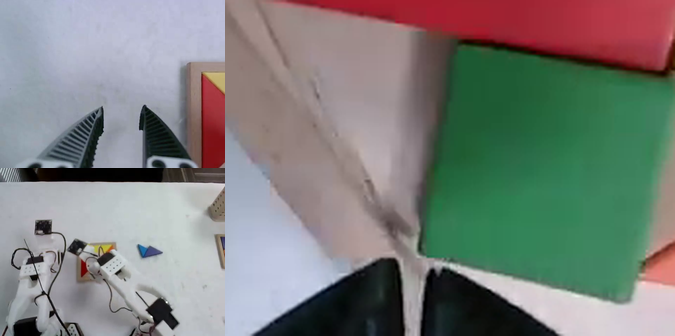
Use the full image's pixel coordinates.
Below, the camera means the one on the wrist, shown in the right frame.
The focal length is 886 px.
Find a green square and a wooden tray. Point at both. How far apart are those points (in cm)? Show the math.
Green square: at (548, 163), depth ~ 14.5 cm
Wooden tray: at (268, 116), depth ~ 15.0 cm
Gap across the image ~ 4.7 cm
Depth gap = 15.0 - 14.5 = 0.5 cm
Total distance = sqrt(gap across the image**2 + depth gap**2) = sqrt(4.7**2 + 0.5**2) = 4.7 cm
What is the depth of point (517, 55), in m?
0.142
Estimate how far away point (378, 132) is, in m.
0.154
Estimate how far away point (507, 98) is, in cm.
14.3
